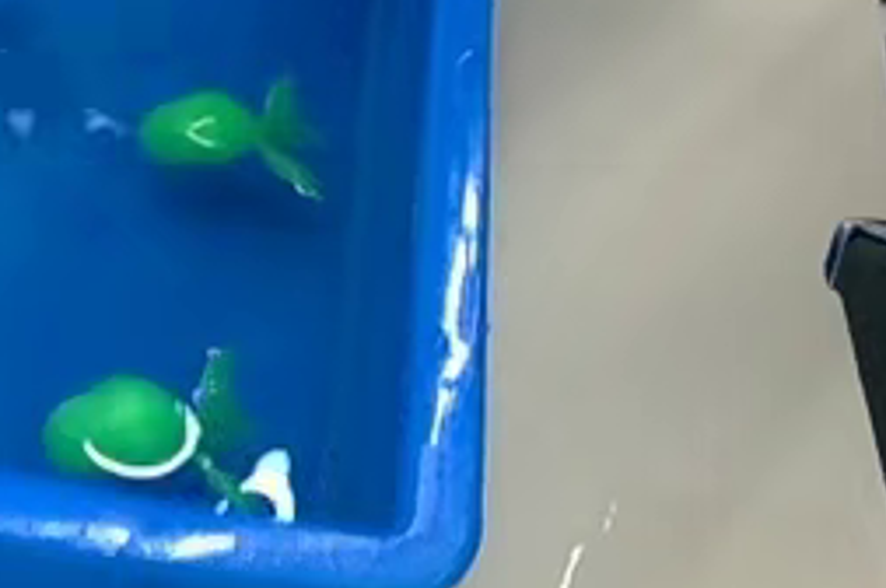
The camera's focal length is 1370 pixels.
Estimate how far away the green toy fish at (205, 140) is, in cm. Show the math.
Actual size ~ 3.5 cm
Edge pixels: (141, 140), (316, 140)
Size in the image = 316 - 141 = 175 px
Distance from the camera = focal length * actual size / size in the image = 1370 * 3.5 / 175 = 27.4 cm
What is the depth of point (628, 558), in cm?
23.8
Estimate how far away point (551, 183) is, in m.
0.296
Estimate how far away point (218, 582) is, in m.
0.151
